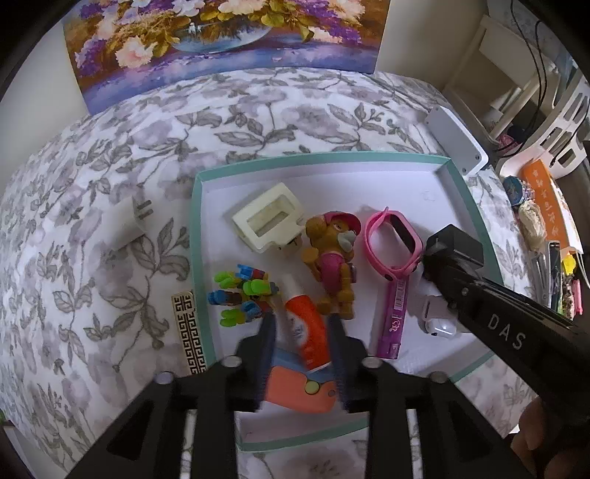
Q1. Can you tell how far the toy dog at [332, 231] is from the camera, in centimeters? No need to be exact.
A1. I'd estimate 16 centimeters.

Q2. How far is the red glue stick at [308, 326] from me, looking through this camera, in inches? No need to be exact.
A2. About 6 inches.

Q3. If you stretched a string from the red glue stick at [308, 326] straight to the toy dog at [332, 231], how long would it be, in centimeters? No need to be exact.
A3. They're about 7 centimeters apart.

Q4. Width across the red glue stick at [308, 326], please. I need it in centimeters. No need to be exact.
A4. It measures about 2 centimeters.

